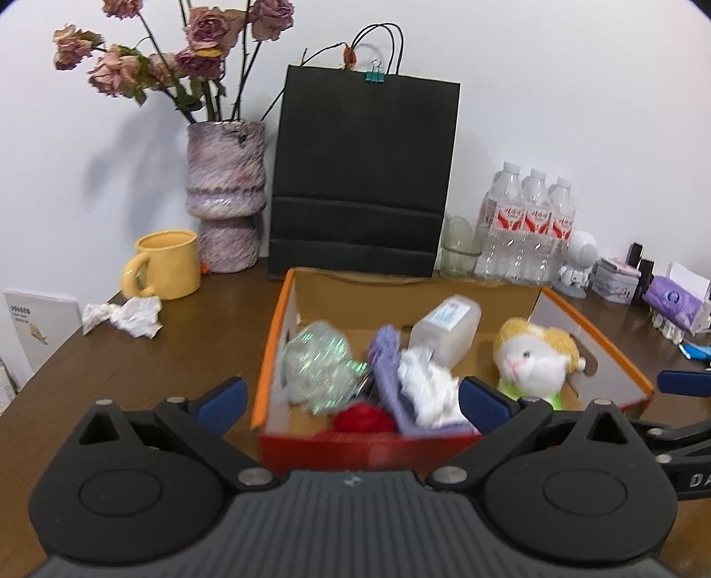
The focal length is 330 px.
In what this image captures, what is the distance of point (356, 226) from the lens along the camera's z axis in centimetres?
47.8

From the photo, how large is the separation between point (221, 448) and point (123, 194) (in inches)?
27.43

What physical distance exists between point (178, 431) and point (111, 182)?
27.74 inches

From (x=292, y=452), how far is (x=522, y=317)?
1.193 ft

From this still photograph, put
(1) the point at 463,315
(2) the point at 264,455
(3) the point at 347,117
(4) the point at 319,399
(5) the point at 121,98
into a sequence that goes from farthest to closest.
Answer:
(5) the point at 121,98, (3) the point at 347,117, (1) the point at 463,315, (4) the point at 319,399, (2) the point at 264,455

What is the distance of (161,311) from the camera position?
1.252ft

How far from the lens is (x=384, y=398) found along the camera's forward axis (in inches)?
8.84

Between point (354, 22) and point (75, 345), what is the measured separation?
0.639 meters

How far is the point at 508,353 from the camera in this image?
269mm

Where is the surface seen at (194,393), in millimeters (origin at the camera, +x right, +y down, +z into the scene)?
(-144, 87, 268)

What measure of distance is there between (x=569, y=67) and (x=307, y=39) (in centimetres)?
51.4

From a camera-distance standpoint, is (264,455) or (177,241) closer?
(264,455)

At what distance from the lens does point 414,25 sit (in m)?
0.426

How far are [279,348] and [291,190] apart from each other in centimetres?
28.4

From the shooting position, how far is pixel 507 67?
0.454m

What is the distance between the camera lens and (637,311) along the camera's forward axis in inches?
21.89

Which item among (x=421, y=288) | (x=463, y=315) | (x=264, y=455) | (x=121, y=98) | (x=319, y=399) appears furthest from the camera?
(x=121, y=98)

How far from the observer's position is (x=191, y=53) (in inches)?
10.81

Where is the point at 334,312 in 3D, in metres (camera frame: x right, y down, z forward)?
(-0.023, 0.017, 0.384)

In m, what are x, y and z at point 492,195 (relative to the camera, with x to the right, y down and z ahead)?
(0.249, -0.183, 0.542)

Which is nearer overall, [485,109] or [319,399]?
[319,399]

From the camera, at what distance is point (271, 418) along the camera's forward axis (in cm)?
18.5

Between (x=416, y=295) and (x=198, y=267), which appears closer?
(x=416, y=295)
